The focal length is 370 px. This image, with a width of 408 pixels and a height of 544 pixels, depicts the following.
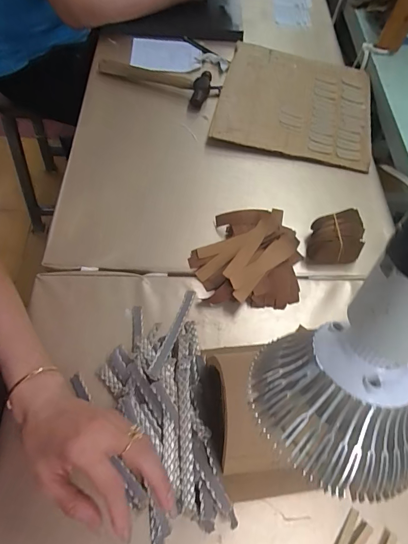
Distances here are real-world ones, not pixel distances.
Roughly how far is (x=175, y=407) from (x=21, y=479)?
0.168 metres

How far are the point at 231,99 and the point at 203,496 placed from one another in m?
0.610

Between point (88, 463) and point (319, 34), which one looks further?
point (319, 34)

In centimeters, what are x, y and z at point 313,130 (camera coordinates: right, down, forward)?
(19.1, -24.8, 64.0)

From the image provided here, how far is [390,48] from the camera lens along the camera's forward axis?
0.702 meters

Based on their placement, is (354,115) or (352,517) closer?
(352,517)

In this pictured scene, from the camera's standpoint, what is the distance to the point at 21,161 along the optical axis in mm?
1102

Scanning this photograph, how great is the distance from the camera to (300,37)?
823 millimetres

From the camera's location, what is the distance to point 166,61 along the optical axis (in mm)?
752

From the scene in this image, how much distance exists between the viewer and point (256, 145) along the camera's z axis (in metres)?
0.615

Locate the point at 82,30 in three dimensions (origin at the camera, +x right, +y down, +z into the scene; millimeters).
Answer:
(-232, -461, 700)

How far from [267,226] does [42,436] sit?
1.179 feet

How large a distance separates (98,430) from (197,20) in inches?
32.51

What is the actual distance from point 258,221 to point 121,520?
1.221 ft

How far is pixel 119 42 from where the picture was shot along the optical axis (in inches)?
29.15

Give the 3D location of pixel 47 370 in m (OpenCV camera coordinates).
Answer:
(-0.149, 0.093, 0.348)

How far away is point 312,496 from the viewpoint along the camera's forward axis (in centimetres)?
38.3

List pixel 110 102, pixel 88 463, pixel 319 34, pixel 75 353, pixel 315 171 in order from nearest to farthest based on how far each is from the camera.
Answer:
pixel 88 463
pixel 75 353
pixel 315 171
pixel 110 102
pixel 319 34

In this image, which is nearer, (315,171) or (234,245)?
(234,245)

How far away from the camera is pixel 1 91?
0.890 meters

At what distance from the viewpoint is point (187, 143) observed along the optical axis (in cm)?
64.3

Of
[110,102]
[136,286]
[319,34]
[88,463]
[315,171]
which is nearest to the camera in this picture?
[88,463]

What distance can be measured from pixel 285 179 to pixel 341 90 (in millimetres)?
244
